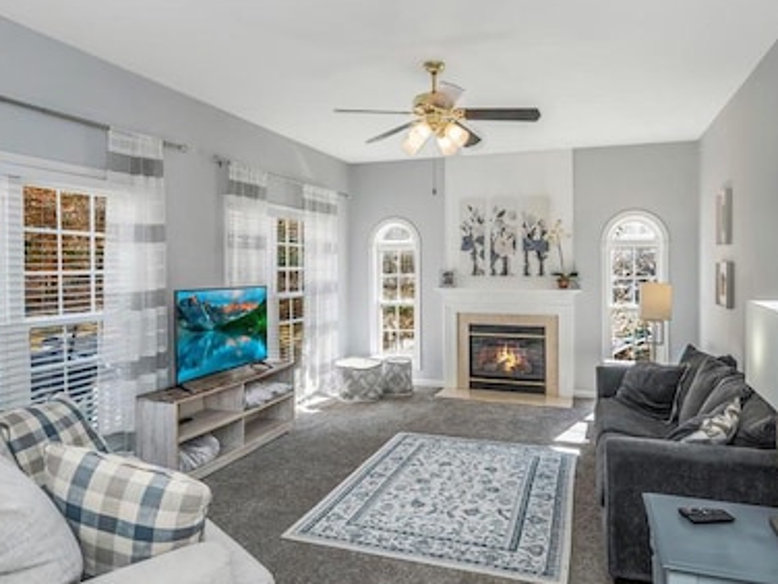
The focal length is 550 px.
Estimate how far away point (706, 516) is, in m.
1.949
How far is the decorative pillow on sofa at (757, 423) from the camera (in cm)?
249.8
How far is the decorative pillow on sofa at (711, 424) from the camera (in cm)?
261.3
